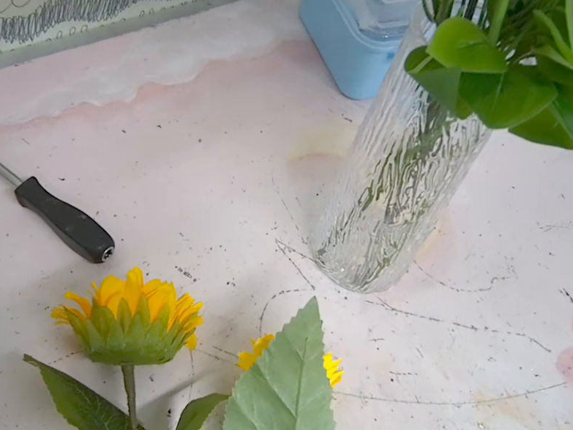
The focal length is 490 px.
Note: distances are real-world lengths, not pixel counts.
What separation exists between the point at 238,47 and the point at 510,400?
39.4 centimetres

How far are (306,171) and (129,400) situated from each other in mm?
238

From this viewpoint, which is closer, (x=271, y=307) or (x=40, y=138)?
(x=271, y=307)

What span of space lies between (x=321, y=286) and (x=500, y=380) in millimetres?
151

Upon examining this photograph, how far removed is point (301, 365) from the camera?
0.294 m

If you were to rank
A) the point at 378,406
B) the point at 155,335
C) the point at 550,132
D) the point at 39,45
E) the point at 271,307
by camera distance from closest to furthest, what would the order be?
the point at 550,132 → the point at 155,335 → the point at 378,406 → the point at 271,307 → the point at 39,45

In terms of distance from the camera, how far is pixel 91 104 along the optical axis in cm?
44.5

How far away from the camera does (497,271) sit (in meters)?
0.429

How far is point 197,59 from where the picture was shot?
1.639 feet

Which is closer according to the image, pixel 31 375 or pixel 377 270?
pixel 31 375

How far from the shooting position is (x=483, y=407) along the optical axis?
36.2 centimetres

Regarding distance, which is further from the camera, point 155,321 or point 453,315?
point 453,315

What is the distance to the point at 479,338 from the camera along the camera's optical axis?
391 millimetres

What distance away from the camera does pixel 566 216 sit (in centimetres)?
47.7

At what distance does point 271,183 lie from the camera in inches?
17.11

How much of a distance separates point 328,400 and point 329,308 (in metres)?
0.088

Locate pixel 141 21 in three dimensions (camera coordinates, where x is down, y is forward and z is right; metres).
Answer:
(-0.192, 0.533, -0.156)

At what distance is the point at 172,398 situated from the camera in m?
0.327

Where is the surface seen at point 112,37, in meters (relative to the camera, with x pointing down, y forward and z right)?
(-0.164, 0.493, -0.174)

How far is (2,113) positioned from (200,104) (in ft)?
0.558

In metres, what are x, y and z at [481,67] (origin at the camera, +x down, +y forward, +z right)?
(-0.056, 0.208, 0.080)

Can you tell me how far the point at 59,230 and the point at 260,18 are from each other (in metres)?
0.317

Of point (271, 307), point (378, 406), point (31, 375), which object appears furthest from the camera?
point (271, 307)
